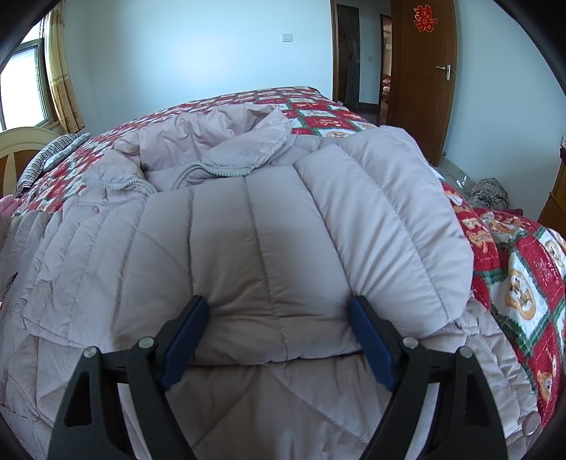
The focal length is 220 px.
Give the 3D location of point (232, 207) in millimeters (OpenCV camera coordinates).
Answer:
(-30, -23, 144)

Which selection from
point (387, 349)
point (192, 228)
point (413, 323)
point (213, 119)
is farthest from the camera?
point (213, 119)

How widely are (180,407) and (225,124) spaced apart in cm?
25.6

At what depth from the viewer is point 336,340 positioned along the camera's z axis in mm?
94

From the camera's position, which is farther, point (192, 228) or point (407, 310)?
point (192, 228)

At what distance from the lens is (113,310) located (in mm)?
94

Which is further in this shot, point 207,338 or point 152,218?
point 152,218

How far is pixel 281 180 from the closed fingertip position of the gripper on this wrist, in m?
0.088

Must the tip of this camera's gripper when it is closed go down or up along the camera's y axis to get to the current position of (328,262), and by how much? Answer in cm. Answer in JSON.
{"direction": "up", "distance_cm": 2.6}

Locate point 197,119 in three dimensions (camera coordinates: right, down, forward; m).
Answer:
(-0.097, -0.149, 0.224)

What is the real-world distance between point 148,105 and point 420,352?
238.1cm

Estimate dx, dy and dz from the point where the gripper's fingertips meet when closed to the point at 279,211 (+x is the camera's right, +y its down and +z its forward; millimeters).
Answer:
(1, -56, 8)

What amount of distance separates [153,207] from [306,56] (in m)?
2.133

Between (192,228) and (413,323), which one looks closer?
(413,323)

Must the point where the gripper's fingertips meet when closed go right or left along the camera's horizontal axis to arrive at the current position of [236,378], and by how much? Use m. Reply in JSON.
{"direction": "left", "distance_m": 0.021}

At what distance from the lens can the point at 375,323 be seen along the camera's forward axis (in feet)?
0.244

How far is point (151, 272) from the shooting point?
0.113 m

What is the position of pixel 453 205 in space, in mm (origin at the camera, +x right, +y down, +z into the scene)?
(205, -42, 188)

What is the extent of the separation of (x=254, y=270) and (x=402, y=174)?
11.3 centimetres

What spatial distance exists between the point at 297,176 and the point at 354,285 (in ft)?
0.320

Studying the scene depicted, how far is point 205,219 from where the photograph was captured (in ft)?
0.459

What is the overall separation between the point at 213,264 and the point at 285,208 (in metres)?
0.057

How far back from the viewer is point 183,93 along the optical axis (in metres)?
1.542

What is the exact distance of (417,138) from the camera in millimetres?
1688

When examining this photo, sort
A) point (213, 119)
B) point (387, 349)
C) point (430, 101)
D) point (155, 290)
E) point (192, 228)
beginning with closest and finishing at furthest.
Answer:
point (387, 349) → point (155, 290) → point (192, 228) → point (213, 119) → point (430, 101)

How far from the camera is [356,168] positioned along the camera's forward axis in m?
0.142

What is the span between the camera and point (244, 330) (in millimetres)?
97
